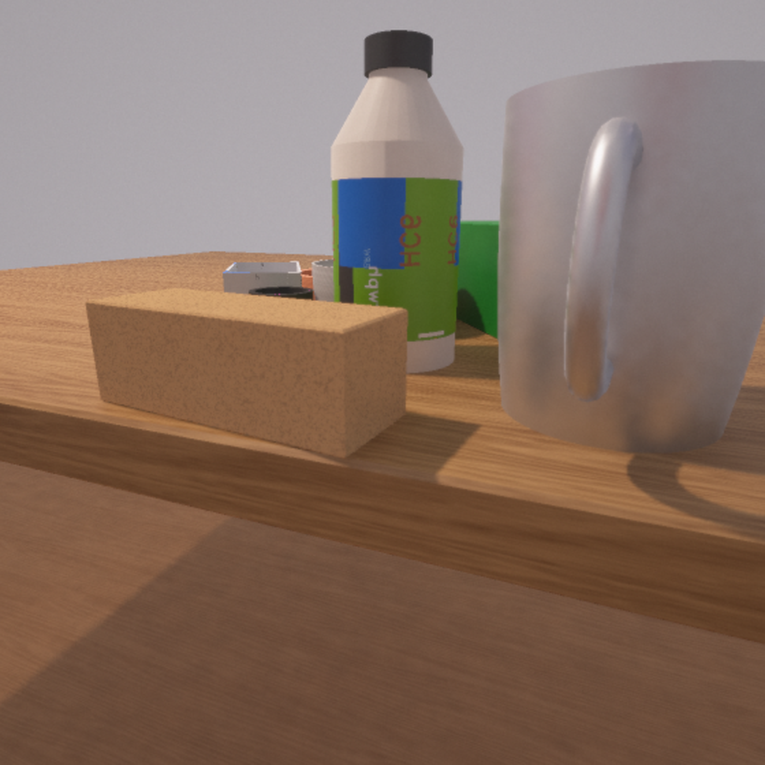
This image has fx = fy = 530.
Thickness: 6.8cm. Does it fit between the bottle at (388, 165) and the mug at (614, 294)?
No.
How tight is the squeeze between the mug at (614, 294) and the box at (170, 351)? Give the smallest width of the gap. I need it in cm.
3.3cm.
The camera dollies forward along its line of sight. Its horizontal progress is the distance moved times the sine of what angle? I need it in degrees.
73 deg.
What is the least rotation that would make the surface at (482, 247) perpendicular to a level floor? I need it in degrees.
0 deg.
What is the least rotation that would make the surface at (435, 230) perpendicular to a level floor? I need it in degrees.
0 deg.
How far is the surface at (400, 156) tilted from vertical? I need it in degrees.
0 deg.
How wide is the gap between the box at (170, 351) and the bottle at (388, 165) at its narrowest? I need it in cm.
4.4cm.
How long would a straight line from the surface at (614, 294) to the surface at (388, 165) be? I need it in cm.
11.3cm.
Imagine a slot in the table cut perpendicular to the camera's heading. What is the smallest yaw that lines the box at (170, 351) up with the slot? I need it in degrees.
28 deg.
